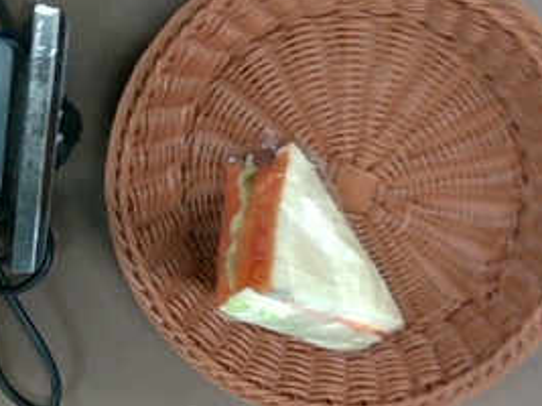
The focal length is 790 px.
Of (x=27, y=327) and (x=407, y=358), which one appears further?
(x=27, y=327)

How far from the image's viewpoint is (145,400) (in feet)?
1.880

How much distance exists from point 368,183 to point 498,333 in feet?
0.411

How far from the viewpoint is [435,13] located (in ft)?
1.510

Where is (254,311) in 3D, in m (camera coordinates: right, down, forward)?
(-0.008, 0.058, 0.421)

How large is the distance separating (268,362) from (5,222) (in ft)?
0.649

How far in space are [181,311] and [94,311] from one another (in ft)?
0.286

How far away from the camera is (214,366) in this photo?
500mm

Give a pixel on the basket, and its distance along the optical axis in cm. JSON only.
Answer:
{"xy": [490, 122], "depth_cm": 48.3}

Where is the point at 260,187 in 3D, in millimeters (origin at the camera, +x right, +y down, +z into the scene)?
(-5, -8, 467)

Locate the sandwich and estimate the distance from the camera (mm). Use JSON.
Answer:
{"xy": [309, 254], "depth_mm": 436}

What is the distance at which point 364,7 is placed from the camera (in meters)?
0.472

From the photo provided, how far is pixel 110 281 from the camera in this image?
553mm

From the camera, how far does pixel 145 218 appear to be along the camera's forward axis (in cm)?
49.5

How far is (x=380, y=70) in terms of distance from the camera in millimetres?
481

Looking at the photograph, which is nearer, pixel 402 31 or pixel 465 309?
pixel 402 31

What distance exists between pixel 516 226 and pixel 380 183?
93 millimetres

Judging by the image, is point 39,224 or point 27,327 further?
point 27,327

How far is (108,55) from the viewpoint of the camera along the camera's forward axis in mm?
516
